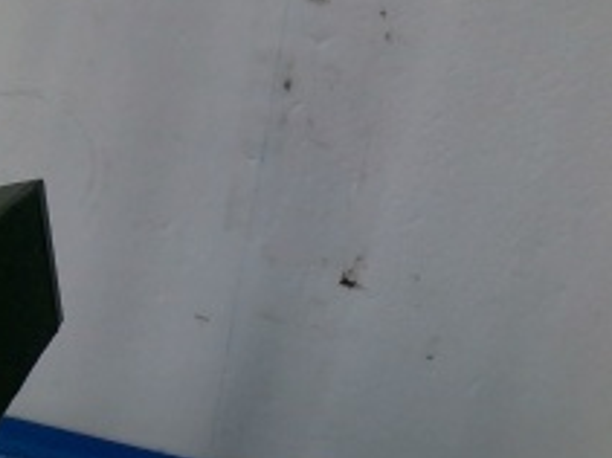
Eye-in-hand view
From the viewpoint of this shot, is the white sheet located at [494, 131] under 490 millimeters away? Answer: yes
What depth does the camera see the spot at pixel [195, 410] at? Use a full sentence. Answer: Judging by eye, the spot at pixel [195, 410] is 252 millimeters from the camera.
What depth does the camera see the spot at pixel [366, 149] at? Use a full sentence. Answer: The estimated depth of the spot at pixel [366, 149] from the camera is 228 millimeters.
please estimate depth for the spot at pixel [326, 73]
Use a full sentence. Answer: The range from the camera to the spot at pixel [326, 73] is 223 millimeters.
